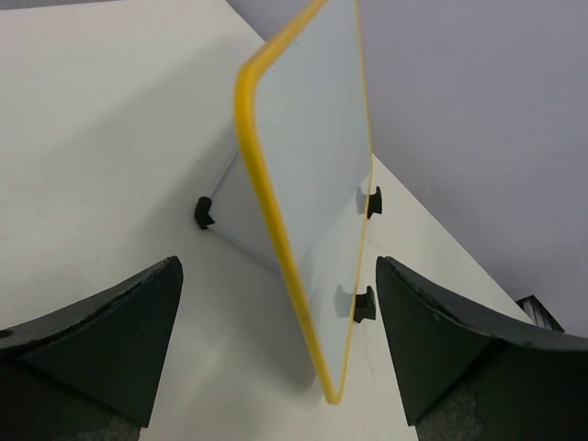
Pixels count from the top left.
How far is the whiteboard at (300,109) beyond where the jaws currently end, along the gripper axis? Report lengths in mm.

~63 mm.

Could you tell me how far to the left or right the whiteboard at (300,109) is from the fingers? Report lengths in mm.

Right 8 mm.

